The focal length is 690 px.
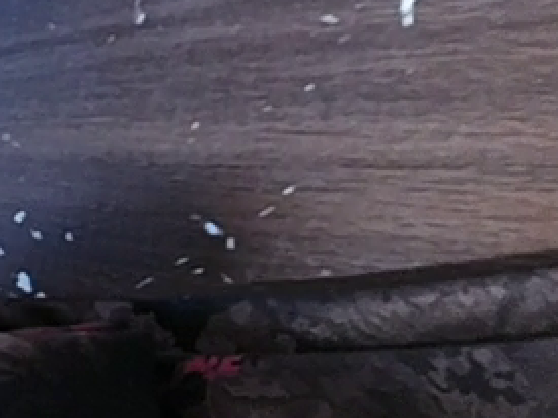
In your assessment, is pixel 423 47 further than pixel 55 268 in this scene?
No

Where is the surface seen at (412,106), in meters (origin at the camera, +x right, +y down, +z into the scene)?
(0.024, -0.017, 0.120)

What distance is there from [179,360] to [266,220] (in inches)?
1.18

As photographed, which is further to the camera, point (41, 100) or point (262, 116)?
point (41, 100)

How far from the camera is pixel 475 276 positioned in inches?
4.36

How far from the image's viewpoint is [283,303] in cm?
12.3

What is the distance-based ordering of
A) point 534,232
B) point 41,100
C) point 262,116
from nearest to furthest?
1. point 534,232
2. point 262,116
3. point 41,100

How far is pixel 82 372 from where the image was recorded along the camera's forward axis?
0.305 ft

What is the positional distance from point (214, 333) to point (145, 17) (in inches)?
2.80

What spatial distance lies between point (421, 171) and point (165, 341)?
0.186 feet

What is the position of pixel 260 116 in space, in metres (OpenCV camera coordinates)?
(-0.003, -0.018, 0.132)

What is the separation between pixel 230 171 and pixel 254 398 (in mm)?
44

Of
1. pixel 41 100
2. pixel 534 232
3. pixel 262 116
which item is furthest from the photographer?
pixel 41 100

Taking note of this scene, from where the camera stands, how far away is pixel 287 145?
12.9 centimetres

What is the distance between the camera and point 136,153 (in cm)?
14.2

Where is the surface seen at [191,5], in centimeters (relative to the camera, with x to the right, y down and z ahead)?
(-1.8, -4.4, 14.2)

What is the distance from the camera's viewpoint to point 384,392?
4.21 inches

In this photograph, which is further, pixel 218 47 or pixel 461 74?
pixel 218 47

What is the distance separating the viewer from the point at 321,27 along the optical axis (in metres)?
0.129

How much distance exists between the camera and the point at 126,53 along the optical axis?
148 millimetres

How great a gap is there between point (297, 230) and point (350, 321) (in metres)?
0.020

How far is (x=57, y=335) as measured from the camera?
9.1cm

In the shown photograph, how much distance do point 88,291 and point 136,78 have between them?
4.7 cm
